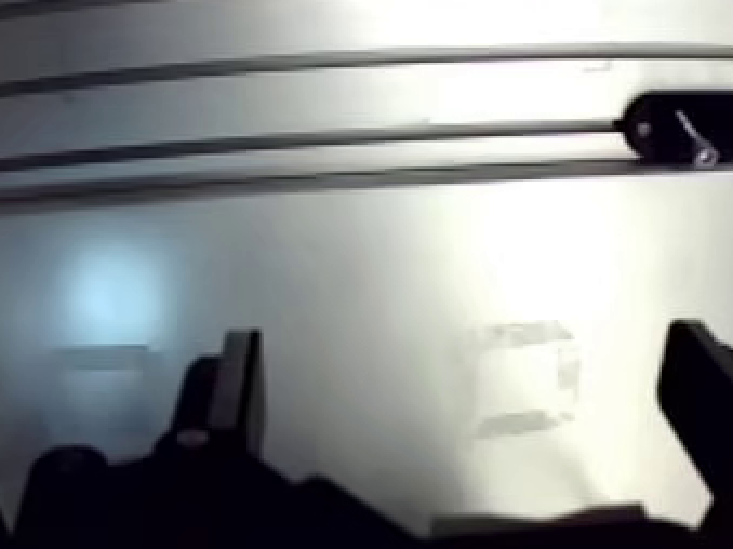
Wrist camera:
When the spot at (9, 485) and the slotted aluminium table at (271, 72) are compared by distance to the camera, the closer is the slotted aluminium table at (271, 72).
